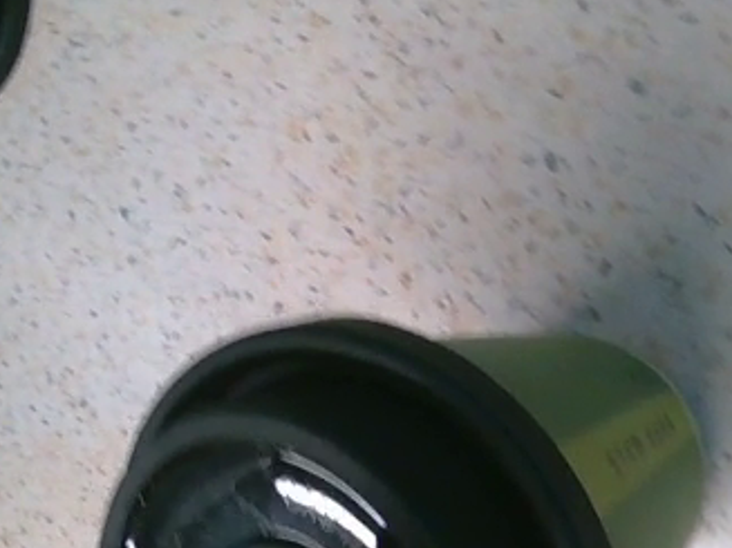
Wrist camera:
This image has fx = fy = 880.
point (318, 499) camera depth:
107 millimeters.
point (260, 495) camera depth:
114 millimeters.
point (216, 43) camera depth:
279 millimeters.
point (386, 21) camera depth:
244 millimeters.
point (672, 112) camera depth:
201 millimeters.
point (287, 115) camera depth:
265 millimeters.
point (260, 495)–point (672, 112) distance:
137 millimeters.
direct distance point (386, 21)–point (216, 43):
62 millimeters.
